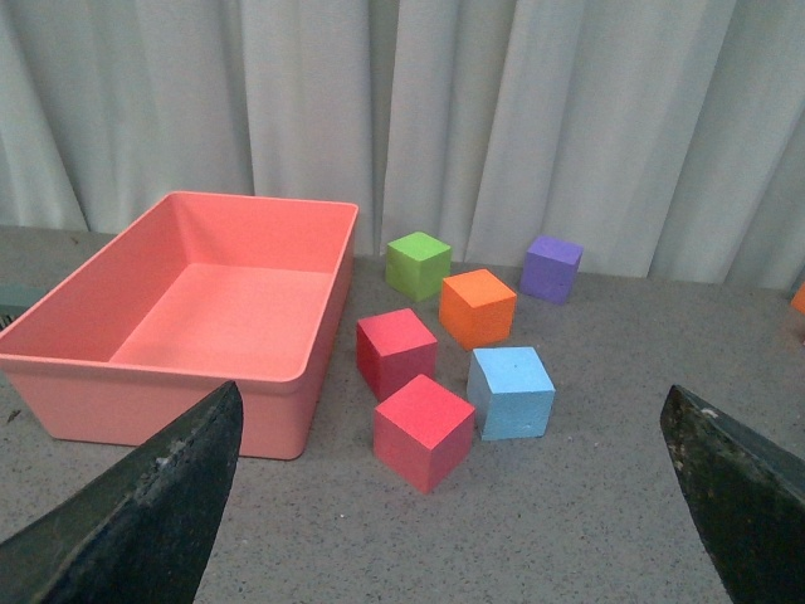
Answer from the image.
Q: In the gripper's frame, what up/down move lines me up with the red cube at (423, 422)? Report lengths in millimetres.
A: Down: 208mm.
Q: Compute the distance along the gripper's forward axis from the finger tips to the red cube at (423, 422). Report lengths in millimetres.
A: About 219mm.
